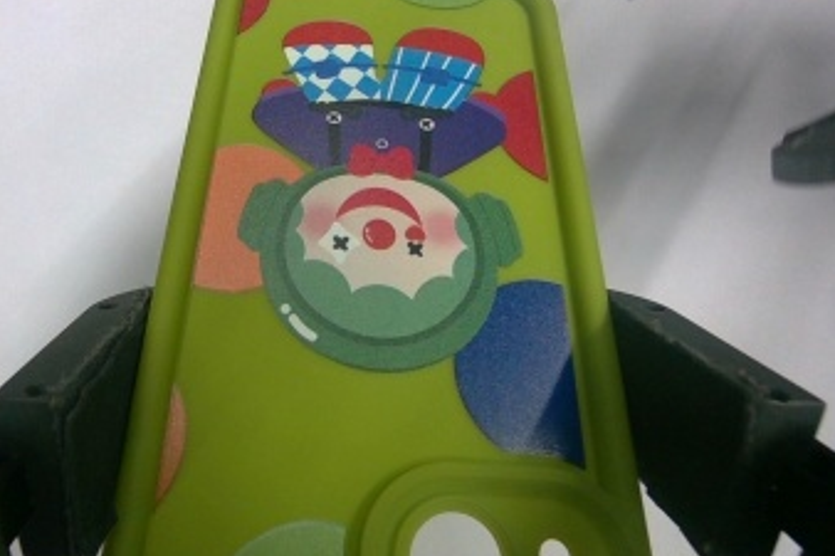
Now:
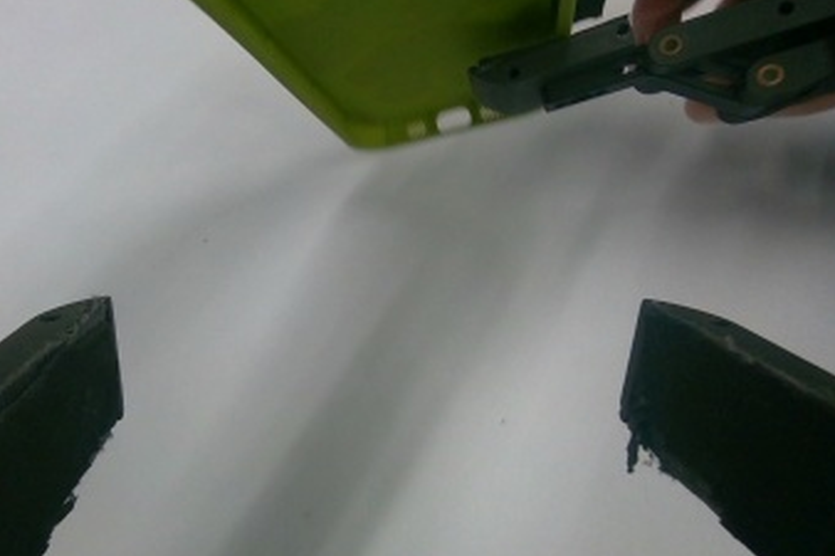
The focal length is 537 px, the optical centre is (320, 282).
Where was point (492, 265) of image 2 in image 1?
hidden
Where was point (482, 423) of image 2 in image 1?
hidden
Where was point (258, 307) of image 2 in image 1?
hidden
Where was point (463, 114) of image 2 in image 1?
moved
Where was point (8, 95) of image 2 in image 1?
[3, 88]
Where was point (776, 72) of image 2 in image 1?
moved
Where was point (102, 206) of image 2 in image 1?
[105, 206]
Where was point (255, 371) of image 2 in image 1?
hidden
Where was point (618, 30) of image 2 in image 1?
moved
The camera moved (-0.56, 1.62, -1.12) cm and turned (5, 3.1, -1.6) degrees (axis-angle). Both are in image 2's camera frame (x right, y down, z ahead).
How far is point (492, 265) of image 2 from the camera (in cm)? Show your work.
Match in image 1: hidden, so can't triangulate
Depth by eye ≈ 21.0 cm
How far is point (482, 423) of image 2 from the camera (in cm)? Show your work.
Match in image 1: hidden, so can't triangulate
Depth by eye ≈ 18.2 cm
